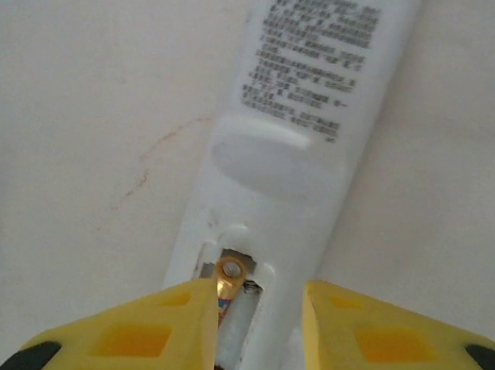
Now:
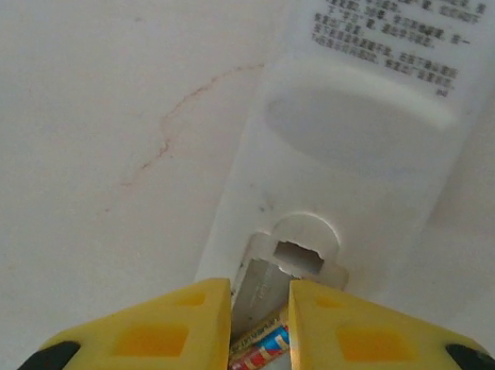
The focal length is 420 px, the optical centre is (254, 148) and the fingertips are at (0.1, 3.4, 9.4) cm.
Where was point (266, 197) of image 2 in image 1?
[213, 215]
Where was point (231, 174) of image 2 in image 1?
[189, 199]
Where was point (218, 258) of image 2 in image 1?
[180, 263]
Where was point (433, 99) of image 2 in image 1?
[324, 144]
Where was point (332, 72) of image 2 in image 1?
[256, 125]
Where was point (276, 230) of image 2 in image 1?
[220, 240]
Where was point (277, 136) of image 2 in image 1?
[220, 170]
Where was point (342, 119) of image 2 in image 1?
[263, 158]
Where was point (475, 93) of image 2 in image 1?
[353, 139]
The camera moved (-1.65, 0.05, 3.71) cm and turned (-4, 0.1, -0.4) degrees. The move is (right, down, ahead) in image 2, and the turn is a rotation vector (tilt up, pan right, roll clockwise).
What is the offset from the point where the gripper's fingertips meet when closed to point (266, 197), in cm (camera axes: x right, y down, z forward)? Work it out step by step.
In image 1: (213, 215)
Lens distortion: small
With the camera's turn undone = (213, 215) rotated by (4, -0.1, 0.4) degrees = (212, 185)
Disparity in x = 212 − 266 = -54 px
Pixels from centre = 212 − 254 = -42 px
Depth = (focal length × move right − pixels from centre × move ahead) / disparity = (420 × (-1.65) − (-42) × 3.71) / (-54) = (-693 − (-155.82)) / (-54) = -537.18 / (-54) = 9.9 cm
Right of the camera = (x − centre x) × depth / focal length = (266 − 254) × 9.9 / 420 = 0.3 cm
Down from the camera = (y − centre y) × depth / focal length = (197 − 148) × 9.9 / 420 = 1.2 cm
Offset = (right, down, depth) − fingertips = (0.3, 1.2, 9.9) − (0.1, 3.4, 9.4) = (0.2, -2.2, 0.5) cm
Would the fingertips close on that exact spot? maybe
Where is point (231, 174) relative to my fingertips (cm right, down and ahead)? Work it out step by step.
In image 1: (189, 199)
Lens distortion: small
With the camera's turn undone = (189, 199) rotated by (4, -0.1, 0.4) degrees = (188, 169)
Disparity in x = 188 − 231 = -43 px
Pixels from centre = 188 − 254 = -66 px
Depth = (focal length × move right − pixels from centre × move ahead) / disparity = (420 × (-1.65) − (-66) × 3.71) / (-43) = (-693 − (-244.86)) / (-43) = -448.14 / (-43) = 10.4 cm
Right of the camera = (x − centre x) × depth / focal length = (231 − 254) × 10.4 / 420 = -0.6 cm
Down from the camera = (y − centre y) × depth / focal length = (174 − 148) × 10.4 / 420 = 0.6 cm
Offset = (right, down, depth) − fingertips = (-0.6, 0.6, 10.4) − (0.1, 3.4, 9.4) = (-0.7, -2.8, 1.0) cm
Would the fingertips close on that exact spot? no
